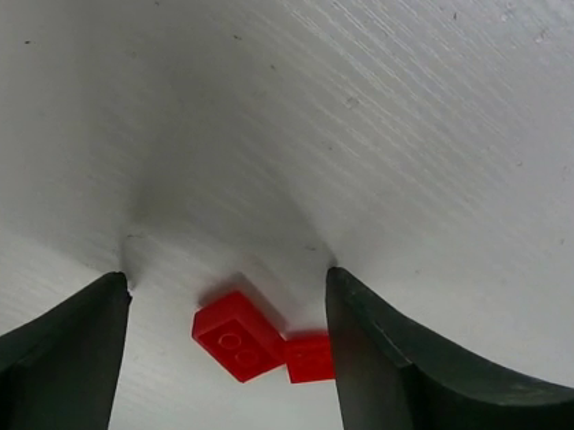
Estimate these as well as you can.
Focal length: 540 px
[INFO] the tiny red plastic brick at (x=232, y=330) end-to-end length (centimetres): 3
